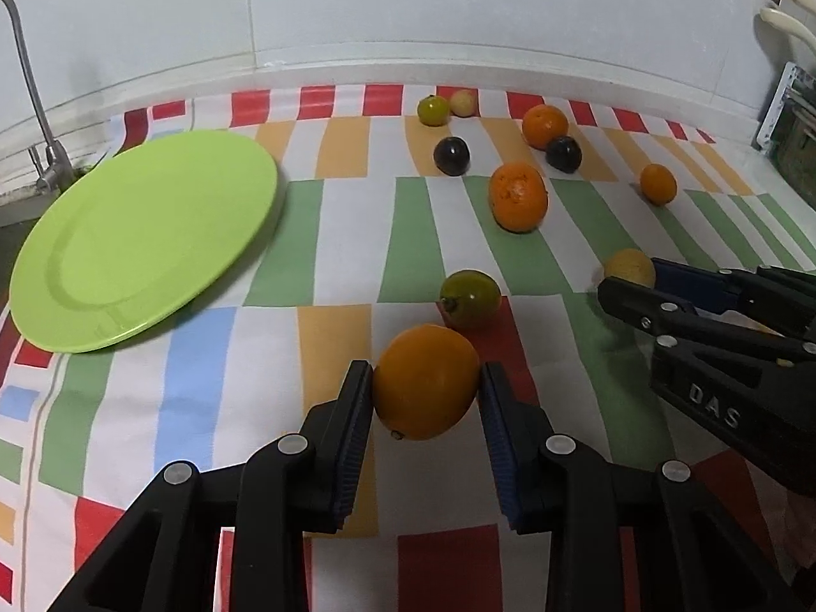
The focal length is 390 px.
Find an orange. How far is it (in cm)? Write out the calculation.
Position in the image: (428, 373)
Opposite edges: (415, 439), (435, 324)
Size in the image = √((435 − 415)² + (439 − 324)²) = 117 px
True size ≈ 3.6 cm
Depth = focal length × true size ÷ size in the image = 390 × 3.6 ÷ 117 = 12.0 cm
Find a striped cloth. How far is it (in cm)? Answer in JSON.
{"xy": [307, 306], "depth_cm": 19.1}
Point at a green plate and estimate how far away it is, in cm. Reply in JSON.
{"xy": [144, 231], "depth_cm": 21.6}
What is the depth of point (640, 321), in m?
0.15
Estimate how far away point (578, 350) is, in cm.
18.2
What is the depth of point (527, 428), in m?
0.09
